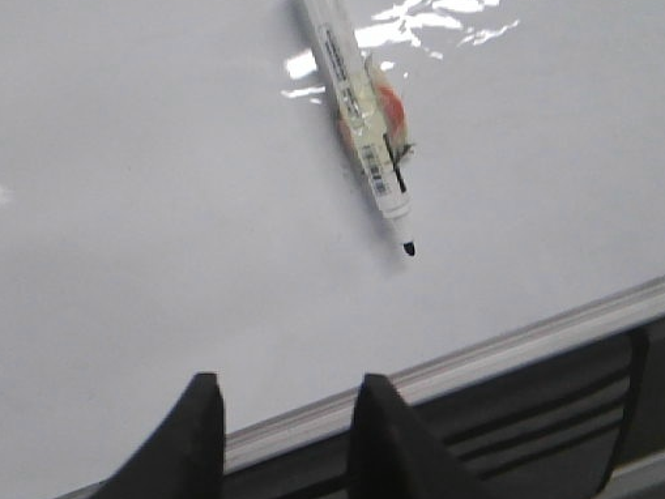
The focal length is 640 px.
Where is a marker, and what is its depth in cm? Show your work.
Position in the image: (356, 93)
Endpoints: (338, 110), (376, 95)
Size in pixels = sqrt((376 - 338)**2 + (110 - 95)**2) = 41 px
Actual size ~ 1.7 cm
Depth = focal length * actual size / size in pixels = 640 * 1.7 / 41 = 26.5 cm
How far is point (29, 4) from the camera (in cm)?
27.8
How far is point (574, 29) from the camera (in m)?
0.29
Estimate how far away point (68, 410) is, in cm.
32.4
